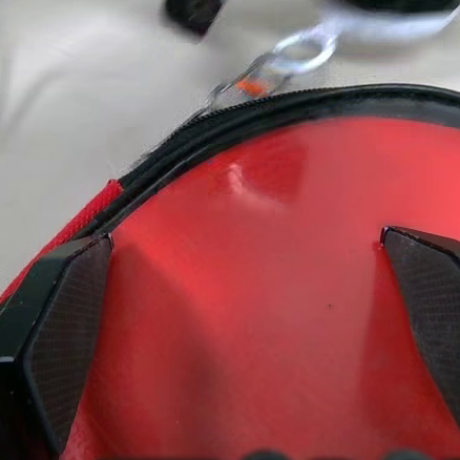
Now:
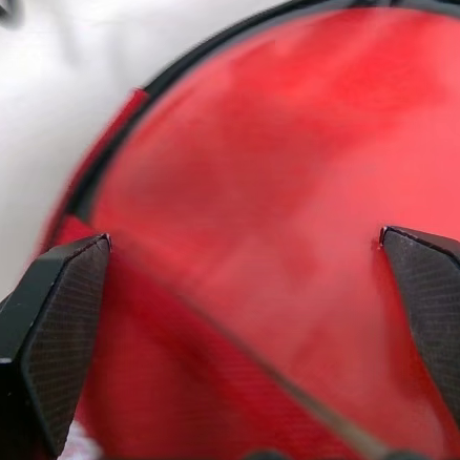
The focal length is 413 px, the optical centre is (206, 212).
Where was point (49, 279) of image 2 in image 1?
on the gripper
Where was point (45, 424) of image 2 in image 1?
on the gripper
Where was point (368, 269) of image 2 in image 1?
moved
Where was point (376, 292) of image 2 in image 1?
moved
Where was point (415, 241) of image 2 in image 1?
on the gripper
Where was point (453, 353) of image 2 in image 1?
on the gripper
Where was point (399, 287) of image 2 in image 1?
on the gripper
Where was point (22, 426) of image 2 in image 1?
on the gripper
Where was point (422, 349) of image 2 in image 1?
on the gripper
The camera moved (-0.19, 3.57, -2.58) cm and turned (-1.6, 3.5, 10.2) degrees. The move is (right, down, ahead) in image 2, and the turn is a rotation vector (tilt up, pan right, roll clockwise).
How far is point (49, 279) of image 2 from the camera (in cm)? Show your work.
Match in image 1: it moves with the camera, so can't triangulate
Depth by eye ≈ 7.2 cm
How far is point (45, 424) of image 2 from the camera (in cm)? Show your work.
Match in image 1: it moves with the camera, so can't triangulate
Depth by eye ≈ 6.4 cm
